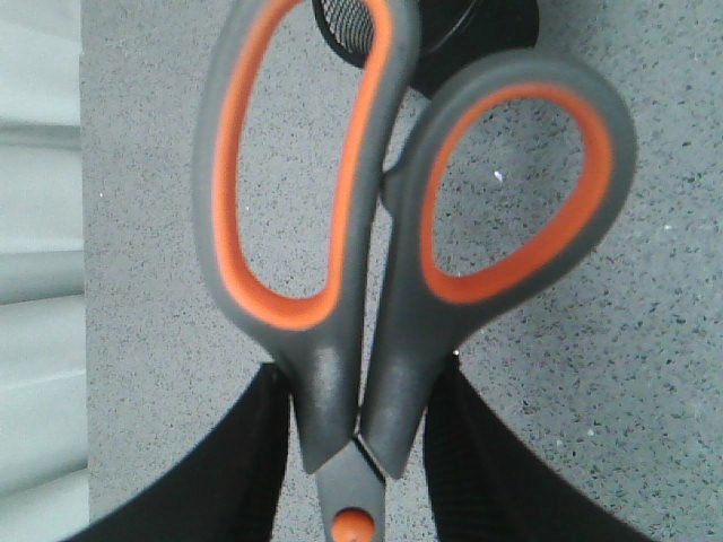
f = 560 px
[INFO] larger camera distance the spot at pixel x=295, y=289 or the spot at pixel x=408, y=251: The spot at pixel x=295, y=289.
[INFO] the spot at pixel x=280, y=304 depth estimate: 119 millimeters.
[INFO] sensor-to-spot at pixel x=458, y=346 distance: 123 millimeters.
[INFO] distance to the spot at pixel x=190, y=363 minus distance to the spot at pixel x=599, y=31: 147 millimeters.
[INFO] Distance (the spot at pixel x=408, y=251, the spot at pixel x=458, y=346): 27 millimeters.
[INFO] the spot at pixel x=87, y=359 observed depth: 507 millimeters.
